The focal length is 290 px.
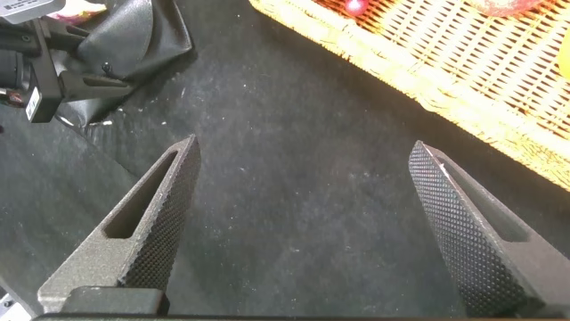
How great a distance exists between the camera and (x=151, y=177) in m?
0.106

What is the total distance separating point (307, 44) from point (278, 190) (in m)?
0.144

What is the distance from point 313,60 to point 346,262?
19.2 cm

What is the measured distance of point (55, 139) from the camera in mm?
355

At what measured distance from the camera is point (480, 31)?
0.778 ft

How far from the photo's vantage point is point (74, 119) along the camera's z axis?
0.348m

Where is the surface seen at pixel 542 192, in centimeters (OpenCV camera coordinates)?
(20.6, 2.3, 22.6)

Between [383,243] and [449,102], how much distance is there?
0.422ft

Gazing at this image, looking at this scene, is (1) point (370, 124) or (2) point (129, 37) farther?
(2) point (129, 37)

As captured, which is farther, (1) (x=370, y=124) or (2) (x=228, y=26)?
(2) (x=228, y=26)

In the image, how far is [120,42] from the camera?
0.292 m

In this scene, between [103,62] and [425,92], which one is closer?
[425,92]

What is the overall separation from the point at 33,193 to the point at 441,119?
1.557 feet

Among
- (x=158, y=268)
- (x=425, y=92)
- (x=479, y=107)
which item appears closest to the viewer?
(x=158, y=268)

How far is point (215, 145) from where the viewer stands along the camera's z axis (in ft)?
0.990

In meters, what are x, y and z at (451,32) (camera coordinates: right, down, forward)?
(0.144, -0.111, 0.243)

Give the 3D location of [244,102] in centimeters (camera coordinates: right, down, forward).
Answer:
(-3.9, -6.2, 29.4)

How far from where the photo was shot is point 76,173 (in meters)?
0.347

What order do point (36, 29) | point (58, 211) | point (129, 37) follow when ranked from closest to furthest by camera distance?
point (36, 29), point (129, 37), point (58, 211)

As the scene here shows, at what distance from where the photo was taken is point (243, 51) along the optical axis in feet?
0.969

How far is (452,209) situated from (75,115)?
15.96 inches

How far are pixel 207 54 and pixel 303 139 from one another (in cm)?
13.8

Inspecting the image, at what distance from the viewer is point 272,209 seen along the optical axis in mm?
284
